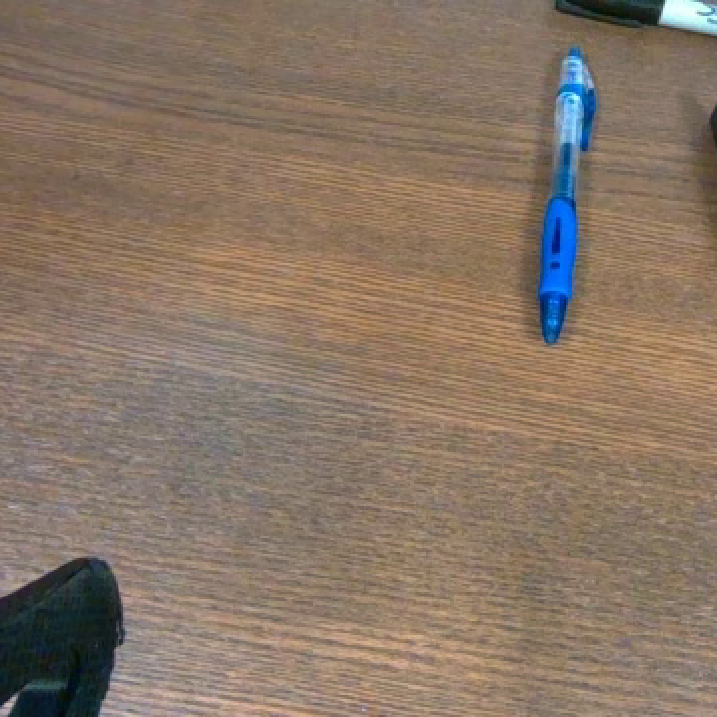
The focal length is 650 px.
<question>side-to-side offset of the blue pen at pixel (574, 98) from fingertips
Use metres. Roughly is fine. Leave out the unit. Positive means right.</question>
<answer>+0.05</answer>
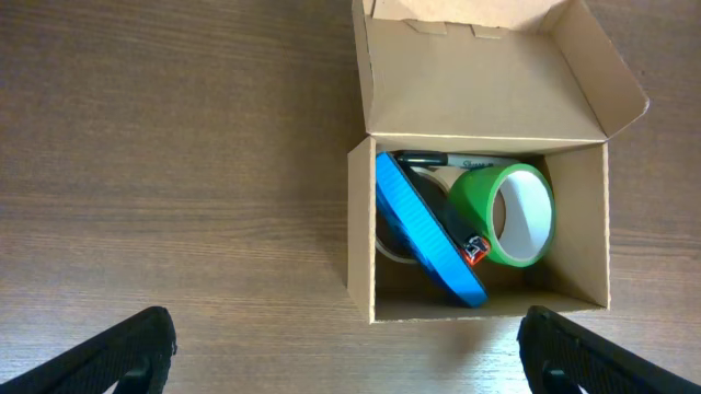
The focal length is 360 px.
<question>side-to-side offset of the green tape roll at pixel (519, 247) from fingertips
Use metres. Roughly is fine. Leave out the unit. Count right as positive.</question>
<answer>+0.16</answer>
